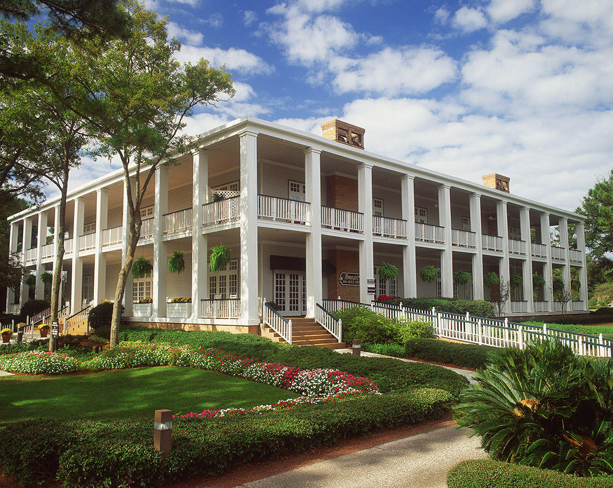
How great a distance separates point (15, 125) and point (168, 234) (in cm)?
730

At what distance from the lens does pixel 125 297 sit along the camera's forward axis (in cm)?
2183

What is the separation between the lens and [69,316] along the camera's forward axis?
2360 centimetres

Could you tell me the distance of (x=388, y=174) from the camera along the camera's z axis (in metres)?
22.6

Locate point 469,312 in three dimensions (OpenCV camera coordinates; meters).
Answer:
(7.14, 3.01, 20.39)

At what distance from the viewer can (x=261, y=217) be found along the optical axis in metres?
16.8

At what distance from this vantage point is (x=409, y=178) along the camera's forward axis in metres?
22.3

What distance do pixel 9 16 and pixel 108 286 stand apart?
24.3 m

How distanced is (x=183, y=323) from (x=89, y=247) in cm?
1028

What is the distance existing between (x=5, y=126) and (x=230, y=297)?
10327mm

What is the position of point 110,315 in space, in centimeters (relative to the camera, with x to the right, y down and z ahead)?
(-908, 330, 2123)

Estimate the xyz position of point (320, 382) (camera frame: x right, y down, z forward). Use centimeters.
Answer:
(30, 288, 956)

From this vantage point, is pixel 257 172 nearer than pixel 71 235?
Yes

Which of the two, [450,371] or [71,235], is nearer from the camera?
[450,371]

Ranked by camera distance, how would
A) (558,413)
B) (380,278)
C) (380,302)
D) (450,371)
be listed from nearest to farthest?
(558,413), (450,371), (380,302), (380,278)

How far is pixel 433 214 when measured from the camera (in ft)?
94.6

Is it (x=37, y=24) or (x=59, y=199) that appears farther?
(x=59, y=199)

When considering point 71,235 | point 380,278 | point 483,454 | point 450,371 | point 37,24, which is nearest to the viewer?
point 483,454

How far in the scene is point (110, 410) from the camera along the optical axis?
8.63 meters

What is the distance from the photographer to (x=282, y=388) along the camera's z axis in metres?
10.3

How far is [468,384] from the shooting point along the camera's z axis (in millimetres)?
8883

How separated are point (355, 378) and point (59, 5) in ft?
27.9

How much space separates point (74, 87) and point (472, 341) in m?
15.4
